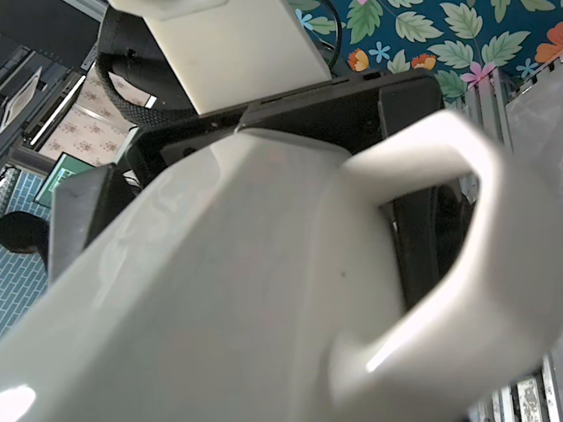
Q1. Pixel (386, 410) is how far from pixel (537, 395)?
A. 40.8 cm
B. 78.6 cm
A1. A.

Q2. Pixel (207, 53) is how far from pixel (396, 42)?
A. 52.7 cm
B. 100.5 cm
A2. A.

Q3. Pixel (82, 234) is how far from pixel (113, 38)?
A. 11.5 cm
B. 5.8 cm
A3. A.

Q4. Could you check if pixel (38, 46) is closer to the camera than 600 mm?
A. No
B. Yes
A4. A.

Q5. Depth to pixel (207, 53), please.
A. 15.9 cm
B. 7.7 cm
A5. A.

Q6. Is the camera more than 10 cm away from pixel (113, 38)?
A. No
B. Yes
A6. B.

